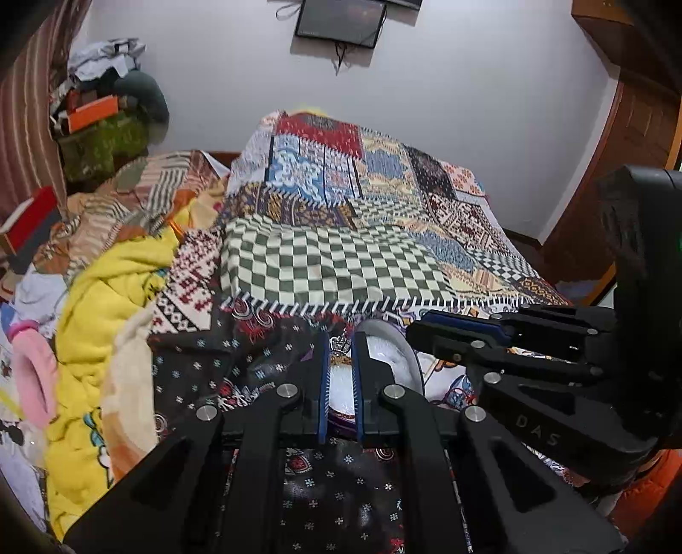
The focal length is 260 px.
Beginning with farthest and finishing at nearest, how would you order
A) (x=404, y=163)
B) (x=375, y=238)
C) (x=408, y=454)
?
(x=404, y=163) > (x=375, y=238) > (x=408, y=454)

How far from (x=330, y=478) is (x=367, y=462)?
0.102ft

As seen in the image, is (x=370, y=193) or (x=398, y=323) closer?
(x=398, y=323)

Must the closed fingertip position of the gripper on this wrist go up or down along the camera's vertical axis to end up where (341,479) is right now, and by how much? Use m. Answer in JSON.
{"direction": "down", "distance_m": 0.110}

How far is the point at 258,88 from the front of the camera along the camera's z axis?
1.084 metres

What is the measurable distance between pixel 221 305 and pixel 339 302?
114mm

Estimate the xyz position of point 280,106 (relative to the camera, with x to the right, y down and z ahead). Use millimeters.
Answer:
(-334, -906, 1179)

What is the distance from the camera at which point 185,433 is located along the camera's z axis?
0.180 feet

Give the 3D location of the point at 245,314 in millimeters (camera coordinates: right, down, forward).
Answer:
(-81, 33, 206)

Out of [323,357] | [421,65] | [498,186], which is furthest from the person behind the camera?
[498,186]

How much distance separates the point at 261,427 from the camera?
0.205ft

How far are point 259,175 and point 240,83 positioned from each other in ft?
3.459

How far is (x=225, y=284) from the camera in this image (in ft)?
0.757

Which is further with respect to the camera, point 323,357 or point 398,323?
point 398,323

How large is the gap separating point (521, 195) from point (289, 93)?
5.865ft

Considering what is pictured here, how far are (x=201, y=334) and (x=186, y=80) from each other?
1536 mm

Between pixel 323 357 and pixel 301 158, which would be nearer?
pixel 323 357

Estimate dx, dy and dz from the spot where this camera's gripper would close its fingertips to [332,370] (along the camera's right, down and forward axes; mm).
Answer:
(-7, 37, 57)

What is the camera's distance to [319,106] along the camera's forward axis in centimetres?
120.3

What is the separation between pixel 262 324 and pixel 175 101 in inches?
62.14

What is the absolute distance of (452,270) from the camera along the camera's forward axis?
32.1 cm

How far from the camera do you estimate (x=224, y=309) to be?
0.214 meters

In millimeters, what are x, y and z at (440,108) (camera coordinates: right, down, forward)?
(566, -953, 1213)

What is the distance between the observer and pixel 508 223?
6.026 feet

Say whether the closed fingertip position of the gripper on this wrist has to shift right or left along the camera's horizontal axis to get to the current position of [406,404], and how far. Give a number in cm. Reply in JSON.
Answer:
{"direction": "right", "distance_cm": 2.0}

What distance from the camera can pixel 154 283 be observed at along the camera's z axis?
297 mm

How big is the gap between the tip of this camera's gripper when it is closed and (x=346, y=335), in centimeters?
10.5
